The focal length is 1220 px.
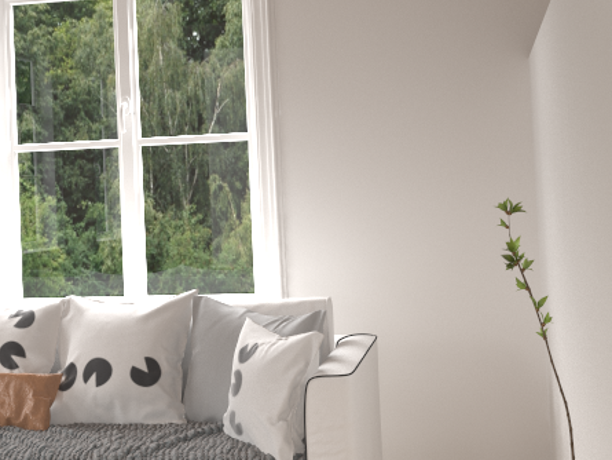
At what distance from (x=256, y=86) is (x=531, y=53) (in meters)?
1.00

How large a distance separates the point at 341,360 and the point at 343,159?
1.09m

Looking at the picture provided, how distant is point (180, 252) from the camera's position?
4670 millimetres

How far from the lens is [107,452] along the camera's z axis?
11.0ft

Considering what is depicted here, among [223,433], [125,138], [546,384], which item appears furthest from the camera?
[125,138]

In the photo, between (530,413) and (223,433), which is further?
(530,413)

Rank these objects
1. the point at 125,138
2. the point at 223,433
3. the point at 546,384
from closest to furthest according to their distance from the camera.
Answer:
the point at 223,433, the point at 546,384, the point at 125,138

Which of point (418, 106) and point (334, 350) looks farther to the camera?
point (418, 106)

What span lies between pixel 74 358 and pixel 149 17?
1520mm

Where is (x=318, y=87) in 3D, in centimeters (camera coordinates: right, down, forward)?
(4, -51, 436)

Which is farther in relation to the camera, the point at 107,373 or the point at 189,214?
the point at 189,214

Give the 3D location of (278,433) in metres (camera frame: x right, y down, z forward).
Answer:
(-0.08, 0.53, 3.27)

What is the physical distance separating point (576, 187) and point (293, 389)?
1156mm

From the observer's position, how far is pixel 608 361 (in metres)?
1.98

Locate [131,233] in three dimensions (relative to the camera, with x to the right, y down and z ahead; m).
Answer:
(-0.67, 0.01, 4.66)

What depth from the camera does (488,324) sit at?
4315 mm

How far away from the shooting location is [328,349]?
3855 mm

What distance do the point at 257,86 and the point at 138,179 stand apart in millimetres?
626

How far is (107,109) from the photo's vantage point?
15.4 ft

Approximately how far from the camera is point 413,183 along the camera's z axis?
4329 mm

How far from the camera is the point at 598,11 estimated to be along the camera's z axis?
1794 mm

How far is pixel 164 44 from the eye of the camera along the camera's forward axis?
4.64m

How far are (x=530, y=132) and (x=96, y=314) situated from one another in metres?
1.61
